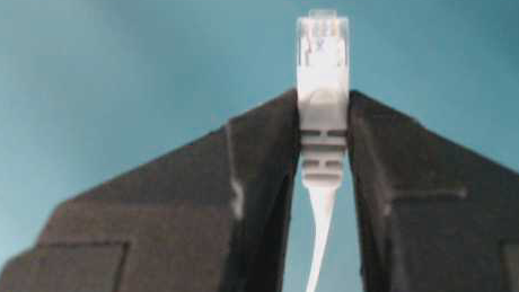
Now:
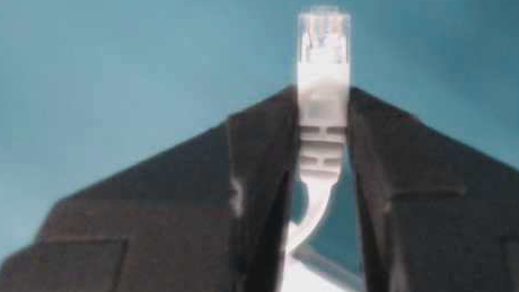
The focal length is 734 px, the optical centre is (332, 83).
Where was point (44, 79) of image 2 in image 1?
hidden
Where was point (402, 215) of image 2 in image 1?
on the gripper
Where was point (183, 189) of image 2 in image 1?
on the gripper
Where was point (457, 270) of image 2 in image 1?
on the gripper
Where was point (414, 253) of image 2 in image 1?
on the gripper
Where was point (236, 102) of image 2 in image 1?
hidden
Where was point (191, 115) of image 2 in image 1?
hidden
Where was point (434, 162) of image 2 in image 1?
on the gripper
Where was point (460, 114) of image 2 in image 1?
out of view
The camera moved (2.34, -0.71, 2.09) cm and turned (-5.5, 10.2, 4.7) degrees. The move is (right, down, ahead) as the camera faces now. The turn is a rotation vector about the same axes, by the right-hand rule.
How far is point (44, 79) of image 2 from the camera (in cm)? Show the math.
In image 1: hidden, so can't triangulate
Depth by eye ≈ 22.6 cm
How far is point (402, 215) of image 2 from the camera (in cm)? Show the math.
In image 1: it moves with the camera, so can't triangulate
Depth by eye ≈ 8.2 cm
